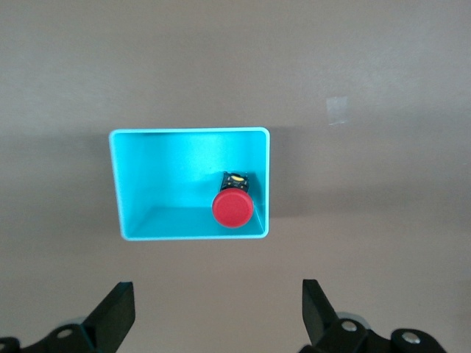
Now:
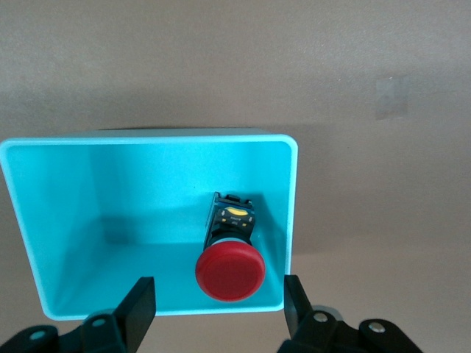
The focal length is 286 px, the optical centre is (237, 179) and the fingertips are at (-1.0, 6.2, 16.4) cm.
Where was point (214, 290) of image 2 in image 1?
[221, 218]
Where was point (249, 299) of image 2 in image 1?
[243, 228]
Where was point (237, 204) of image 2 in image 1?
[237, 176]
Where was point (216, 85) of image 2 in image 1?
[225, 102]
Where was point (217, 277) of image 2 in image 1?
[223, 209]
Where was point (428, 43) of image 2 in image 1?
[357, 76]
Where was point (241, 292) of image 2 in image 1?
[237, 220]
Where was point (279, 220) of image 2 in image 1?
[261, 182]
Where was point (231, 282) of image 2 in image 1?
[232, 213]
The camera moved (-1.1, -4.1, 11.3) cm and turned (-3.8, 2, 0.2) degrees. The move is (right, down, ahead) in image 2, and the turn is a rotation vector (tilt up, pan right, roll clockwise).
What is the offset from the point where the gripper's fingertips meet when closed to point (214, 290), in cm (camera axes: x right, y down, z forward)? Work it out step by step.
Same point in image 1: (221, 218)
Lens distortion: small
With the camera's turn undone = (221, 218) rotated by (3.8, -2, -0.2) degrees = (211, 199)
Disparity in y = 199 - 290 = -91 px
Pixels from centre = 199 - 179 = 20 px
Depth = (focal length * move down - pixels from centre * move ahead) / disparity = (286 * (-4.1) - 20 * 11.3) / (-91) = (-1172.6 - 226) / (-91) = -1398.6 / (-91) = 15.4 cm
Right of the camera = (x - centre x) * depth / focal length = (214 - 237) * 15.4 / 286 = -1.2 cm
Down from the camera = (y - centre y) * depth / focal length = (290 - 179) * 15.4 / 286 = 6.0 cm
Offset = (right, down, depth) - fingertips = (-1.2, 6.0, 15.4) - (-1.0, 6.2, 16.4) = (-0.2, -0.2, -1.0) cm
If I closed now, would that point be between the fingertips? yes
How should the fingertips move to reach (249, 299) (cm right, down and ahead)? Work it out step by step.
Same point in image 1: (243, 228)
Lens distortion: small
With the camera's turn undone = (243, 228) rotated by (3.8, -2, -0.2) degrees = (233, 209)
Disparity in y = 209 - 299 = -90 px
Pixels from centre = 209 - 179 = 30 px
Depth = (focal length * move down - pixels from centre * move ahead) / disparity = (286 * (-4.1) - 30 * 11.3) / (-90) = (-1172.6 - 339) / (-90) = -1511.6 / (-90) = 16.8 cm
Right of the camera = (x - centre x) * depth / focal length = (249 - 237) * 16.8 / 286 = 0.7 cm
Down from the camera = (y - centre y) * depth / focal length = (299 - 179) * 16.8 / 286 = 7.0 cm
Offset = (right, down, depth) - fingertips = (0.7, 7.0, 16.8) - (-1.0, 6.2, 16.4) = (1.7, 0.8, 0.4) cm
If I closed now, would that point be between the fingertips? yes
